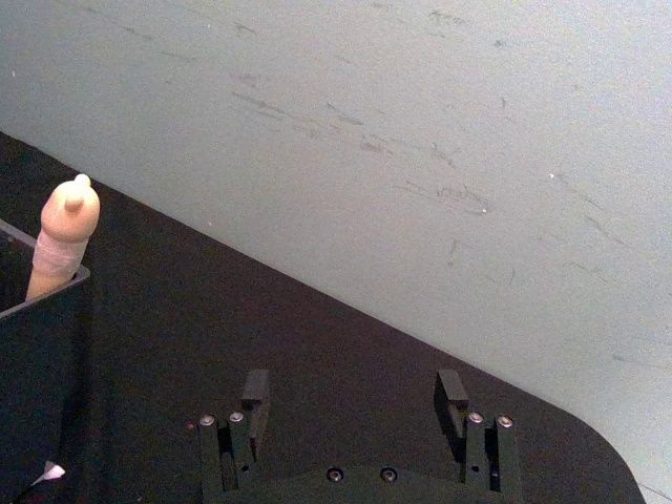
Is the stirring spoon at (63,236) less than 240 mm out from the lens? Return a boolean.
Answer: true
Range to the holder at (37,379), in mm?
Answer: 170 mm
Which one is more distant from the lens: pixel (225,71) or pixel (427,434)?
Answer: pixel (225,71)
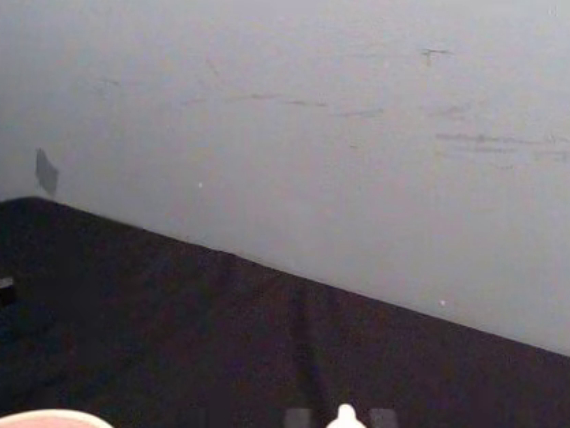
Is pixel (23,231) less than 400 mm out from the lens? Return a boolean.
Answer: false
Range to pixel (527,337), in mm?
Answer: 412 mm
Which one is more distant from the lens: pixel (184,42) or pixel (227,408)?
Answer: pixel (184,42)
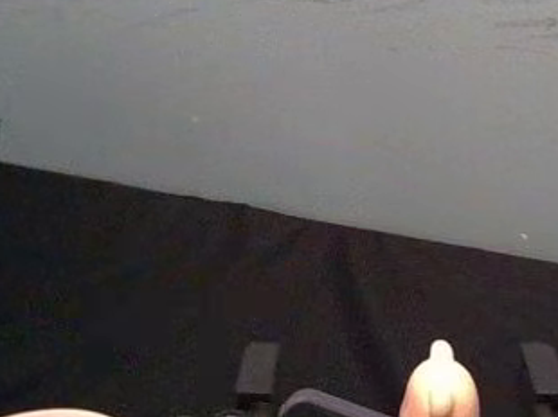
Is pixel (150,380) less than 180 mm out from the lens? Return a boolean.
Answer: false
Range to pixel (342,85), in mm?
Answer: 500 mm
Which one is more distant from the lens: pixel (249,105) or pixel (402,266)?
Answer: pixel (249,105)
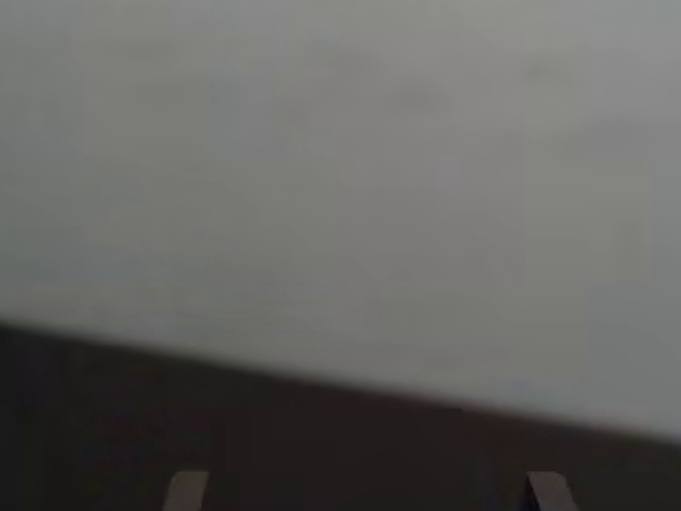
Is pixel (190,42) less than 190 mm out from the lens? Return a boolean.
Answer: false
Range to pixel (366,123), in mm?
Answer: 389 mm
